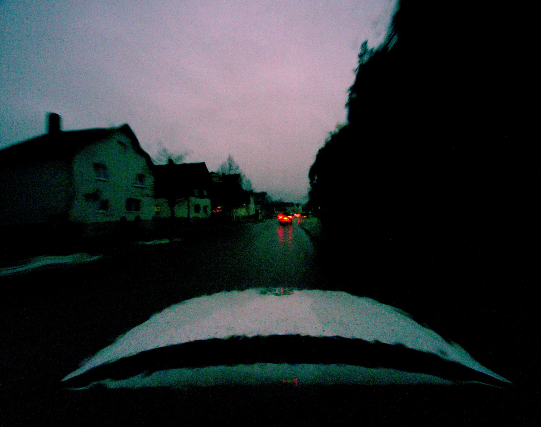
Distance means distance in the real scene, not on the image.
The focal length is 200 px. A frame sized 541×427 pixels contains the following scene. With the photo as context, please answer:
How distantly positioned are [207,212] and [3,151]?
78.3ft

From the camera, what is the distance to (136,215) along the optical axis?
19490 mm

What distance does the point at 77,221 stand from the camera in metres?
14.9

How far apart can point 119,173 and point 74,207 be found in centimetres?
494

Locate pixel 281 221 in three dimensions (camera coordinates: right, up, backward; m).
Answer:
(0.91, -1.22, -26.69)

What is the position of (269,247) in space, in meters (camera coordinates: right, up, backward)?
(-0.23, -1.53, -9.01)

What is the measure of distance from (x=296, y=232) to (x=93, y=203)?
640 inches

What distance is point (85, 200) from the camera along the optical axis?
51.2 ft

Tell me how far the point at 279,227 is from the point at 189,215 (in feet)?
47.2

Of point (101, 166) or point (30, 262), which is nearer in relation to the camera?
point (30, 262)

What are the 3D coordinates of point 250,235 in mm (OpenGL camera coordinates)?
(-1728, -1620, -14589)

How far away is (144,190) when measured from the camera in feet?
70.9

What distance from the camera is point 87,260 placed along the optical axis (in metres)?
6.46

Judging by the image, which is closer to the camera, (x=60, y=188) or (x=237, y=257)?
(x=237, y=257)

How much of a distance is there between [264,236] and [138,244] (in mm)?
6941

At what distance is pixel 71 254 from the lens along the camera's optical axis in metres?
6.92

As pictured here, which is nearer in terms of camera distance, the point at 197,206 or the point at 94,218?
the point at 94,218

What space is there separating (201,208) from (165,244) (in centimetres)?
2540

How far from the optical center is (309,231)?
1525 cm

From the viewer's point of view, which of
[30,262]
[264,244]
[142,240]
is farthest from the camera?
[142,240]

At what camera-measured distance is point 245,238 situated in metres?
12.0

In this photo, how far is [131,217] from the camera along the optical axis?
19779 millimetres

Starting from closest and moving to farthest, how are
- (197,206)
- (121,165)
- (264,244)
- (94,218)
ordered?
(264,244), (94,218), (121,165), (197,206)
